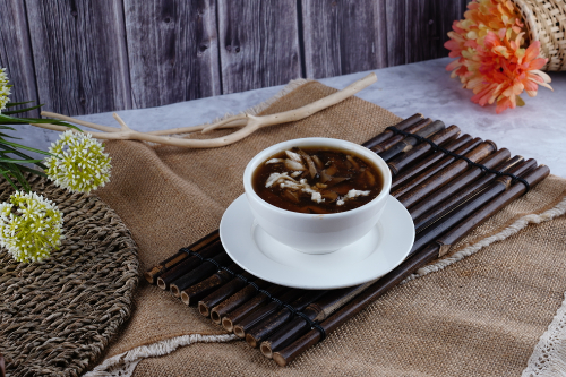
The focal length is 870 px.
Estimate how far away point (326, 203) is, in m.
0.64
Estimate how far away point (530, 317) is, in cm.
63.8
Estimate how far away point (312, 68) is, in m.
1.03
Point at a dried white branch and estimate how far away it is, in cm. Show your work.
Location: (206, 128)
Edge pixels: (33, 125), (376, 80)
Span in pixels = sqrt((376 - 33)^2 + (125 - 80)^2) = 346 px
True span ≈ 35.0 cm
Depth = focal length * true span / span in pixels = 870 * 35.0 / 346 = 88.0 cm
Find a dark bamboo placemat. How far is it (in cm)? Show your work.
Location: (427, 193)
Edge pixels: (213, 318), (536, 162)
Span in pixels = sqrt((536 - 213)^2 + (318 - 162)^2) = 359 px
True span ≈ 29.0 cm
Depth = focal length * true span / span in pixels = 870 * 29.0 / 359 = 70.3 cm
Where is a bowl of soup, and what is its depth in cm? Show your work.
Location: (317, 193)
Edge pixels: (246, 193), (388, 193)
Span in pixels = 388 - 246 = 142 px
True span ≈ 10.7 cm
Depth = focal length * true span / span in pixels = 870 * 10.7 / 142 = 65.6 cm
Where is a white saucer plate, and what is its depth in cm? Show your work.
Location: (317, 265)
Edge pixels: (224, 247), (408, 251)
Span in pixels = sqrt((408 - 224)^2 + (251 - 247)^2) = 184 px
True span ≈ 13.9 cm
Depth = focal length * true span / span in pixels = 870 * 13.9 / 184 = 65.7 cm
